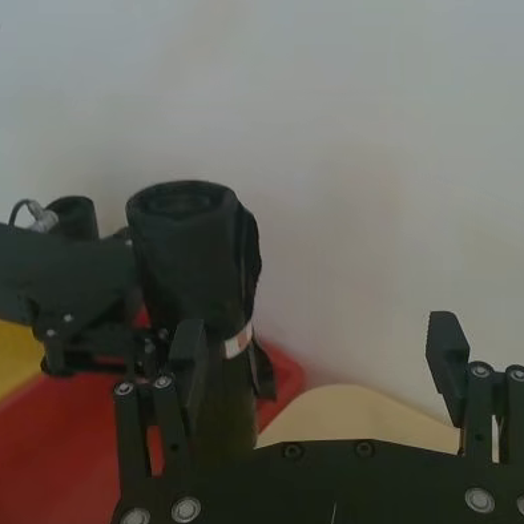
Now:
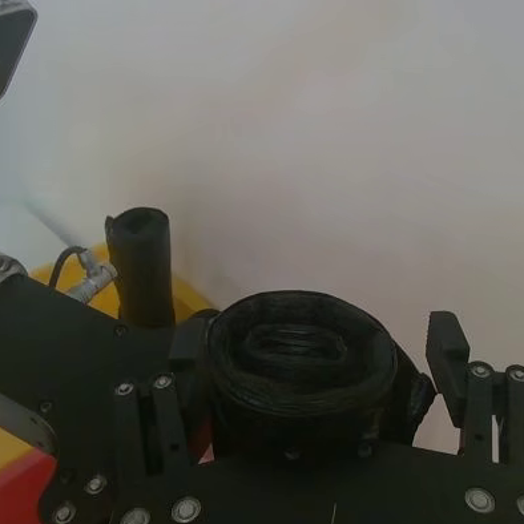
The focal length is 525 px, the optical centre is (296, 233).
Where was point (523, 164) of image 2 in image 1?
[344, 112]
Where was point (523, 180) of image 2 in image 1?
[346, 123]
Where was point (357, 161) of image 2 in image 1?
[236, 130]
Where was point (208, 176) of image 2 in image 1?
[122, 163]
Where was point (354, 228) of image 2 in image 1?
[242, 182]
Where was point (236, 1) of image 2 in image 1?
[128, 17]
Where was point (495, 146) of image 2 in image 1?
[325, 103]
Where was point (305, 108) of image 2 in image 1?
[192, 95]
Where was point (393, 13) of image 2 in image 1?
[244, 16]
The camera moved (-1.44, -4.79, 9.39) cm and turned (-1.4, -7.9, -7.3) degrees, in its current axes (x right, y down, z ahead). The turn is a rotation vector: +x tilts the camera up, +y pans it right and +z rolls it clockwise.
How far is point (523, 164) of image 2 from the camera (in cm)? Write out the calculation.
In image 1: (344, 112)
Lens distortion: small
Corrected for the turn = (344, 112) rotated by (1.4, 7.9, 7.3) degrees = (435, 107)
Disparity in x = 435 − 523 = -88 px
Pixels from centre = 435 − 296 = 139 px
Depth = (focal length × move right − pixels from centre × move ahead) ÷ disparity = (525 × (-1.44) − 139 × 9.39) ÷ (-88) = (-756 − 1305.21) ÷ (-88) = -2061.21 ÷ (-88) = 23.4 cm
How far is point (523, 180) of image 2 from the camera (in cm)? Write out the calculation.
In image 1: (346, 123)
Lens distortion: small
Corrected for the turn = (346, 123) rotated by (1.4, 7.9, 7.3) degrees = (436, 119)
Disparity in x = 436 − 523 = -87 px
Pixels from centre = 436 − 296 = 140 px
Depth = (focal length × move right − pixels from centre × move ahead) ÷ disparity = (525 × (-1.44) − 140 × 9.39) ÷ (-87) = (-756 − 1314.6) ÷ (-87) = -2070.6 ÷ (-87) = 23.8 cm
